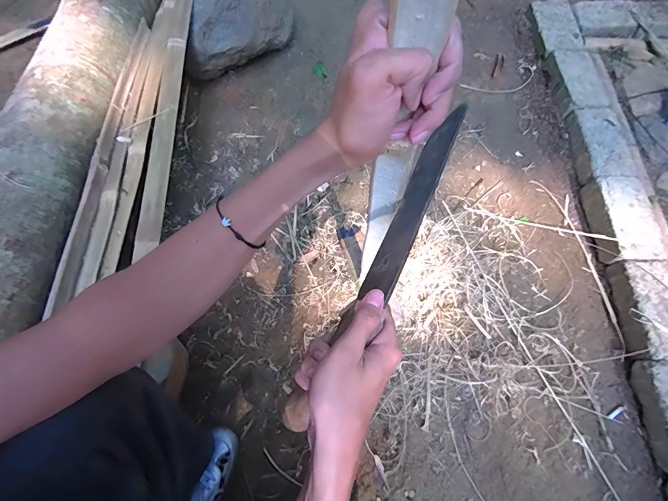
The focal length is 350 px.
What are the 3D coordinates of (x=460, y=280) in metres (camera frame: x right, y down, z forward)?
(0.280, 0.066, 0.768)

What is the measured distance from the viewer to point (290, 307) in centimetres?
74.6

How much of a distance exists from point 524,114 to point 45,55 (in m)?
1.12

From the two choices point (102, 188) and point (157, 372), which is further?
point (102, 188)

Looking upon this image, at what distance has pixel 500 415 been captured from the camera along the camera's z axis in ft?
2.24

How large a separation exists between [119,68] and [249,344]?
62.3cm

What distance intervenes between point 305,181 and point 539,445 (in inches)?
28.88

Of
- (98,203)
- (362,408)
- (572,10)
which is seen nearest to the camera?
(362,408)

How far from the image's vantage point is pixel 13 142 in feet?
1.82

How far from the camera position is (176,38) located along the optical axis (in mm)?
761

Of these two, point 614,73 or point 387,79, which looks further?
point 614,73

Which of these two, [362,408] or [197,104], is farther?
[197,104]

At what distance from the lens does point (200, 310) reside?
283 mm

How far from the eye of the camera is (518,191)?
2.922 feet

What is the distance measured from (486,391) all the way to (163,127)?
0.83m

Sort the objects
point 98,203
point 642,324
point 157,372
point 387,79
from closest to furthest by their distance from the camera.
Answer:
1. point 387,79
2. point 157,372
3. point 98,203
4. point 642,324

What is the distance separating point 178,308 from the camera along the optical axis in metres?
0.27

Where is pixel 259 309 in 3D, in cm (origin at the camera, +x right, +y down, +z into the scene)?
(-16.0, 12.7, 74.1)

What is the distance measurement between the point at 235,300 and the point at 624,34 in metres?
1.34

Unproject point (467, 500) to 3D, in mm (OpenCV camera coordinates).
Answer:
(246, 463, 640)

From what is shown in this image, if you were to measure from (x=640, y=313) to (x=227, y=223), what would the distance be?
854 millimetres

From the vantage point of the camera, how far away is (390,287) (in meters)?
0.30

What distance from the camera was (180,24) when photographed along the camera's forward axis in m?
0.79
